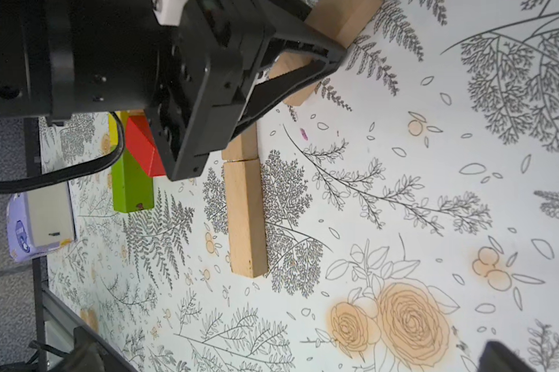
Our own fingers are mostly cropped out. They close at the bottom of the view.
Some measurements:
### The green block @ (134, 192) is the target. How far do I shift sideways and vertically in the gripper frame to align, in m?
0.148 meters to the left, 0.120 meters down.

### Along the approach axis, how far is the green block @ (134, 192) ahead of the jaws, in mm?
253 millimeters.

